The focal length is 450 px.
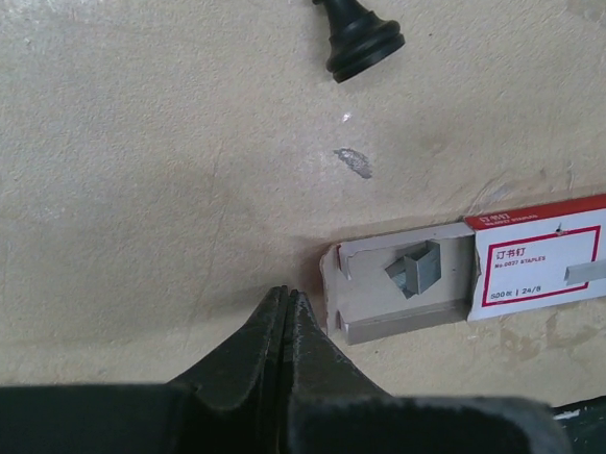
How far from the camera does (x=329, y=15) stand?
0.367 feet

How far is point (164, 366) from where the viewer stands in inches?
6.39

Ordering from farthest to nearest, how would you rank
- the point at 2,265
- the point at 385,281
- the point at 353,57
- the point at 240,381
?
the point at 385,281 > the point at 2,265 > the point at 353,57 > the point at 240,381

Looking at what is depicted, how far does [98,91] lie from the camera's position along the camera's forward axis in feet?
0.390

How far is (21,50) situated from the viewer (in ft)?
0.367

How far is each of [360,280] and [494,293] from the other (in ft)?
0.160

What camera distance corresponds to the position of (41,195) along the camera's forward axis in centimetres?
12.8

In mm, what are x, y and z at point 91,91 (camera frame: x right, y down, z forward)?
(-56, -36, 119)

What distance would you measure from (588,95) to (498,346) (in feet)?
0.342

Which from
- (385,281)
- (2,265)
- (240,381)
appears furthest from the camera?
(385,281)

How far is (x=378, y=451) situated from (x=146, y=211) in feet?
0.391

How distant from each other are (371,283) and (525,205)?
0.203 feet

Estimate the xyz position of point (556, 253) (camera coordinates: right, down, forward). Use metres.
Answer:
(0.089, 0.009, 0.155)

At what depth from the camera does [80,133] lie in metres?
0.123

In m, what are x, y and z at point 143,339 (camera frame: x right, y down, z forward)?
(-0.055, 0.039, 0.156)

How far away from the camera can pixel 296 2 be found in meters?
0.117

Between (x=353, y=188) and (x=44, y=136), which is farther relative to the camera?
(x=353, y=188)

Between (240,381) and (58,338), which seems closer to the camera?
(240,381)

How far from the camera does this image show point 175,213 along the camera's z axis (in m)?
0.138

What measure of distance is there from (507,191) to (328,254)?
67 millimetres

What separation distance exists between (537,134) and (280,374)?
0.119 m

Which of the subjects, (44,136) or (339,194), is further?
(339,194)

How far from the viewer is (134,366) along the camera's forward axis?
0.160 m
